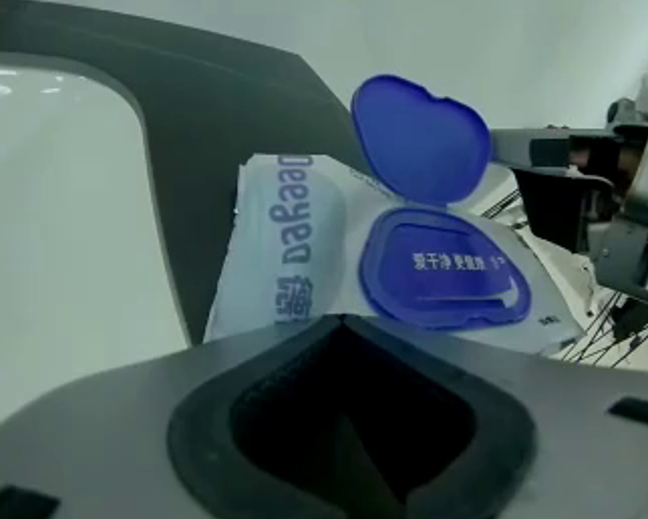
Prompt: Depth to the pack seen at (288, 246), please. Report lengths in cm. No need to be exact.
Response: It's 12 centimetres away.

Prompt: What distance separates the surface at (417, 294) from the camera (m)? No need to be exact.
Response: Somewhere near 0.13 metres.

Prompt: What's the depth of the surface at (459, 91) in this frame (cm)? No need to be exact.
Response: I'd say 53 centimetres.

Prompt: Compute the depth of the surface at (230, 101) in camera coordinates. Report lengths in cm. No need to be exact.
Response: 19 centimetres, roughly.

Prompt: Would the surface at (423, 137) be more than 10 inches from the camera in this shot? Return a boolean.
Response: False

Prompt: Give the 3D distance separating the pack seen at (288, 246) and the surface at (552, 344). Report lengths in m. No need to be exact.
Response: Somewhere around 0.15 metres.

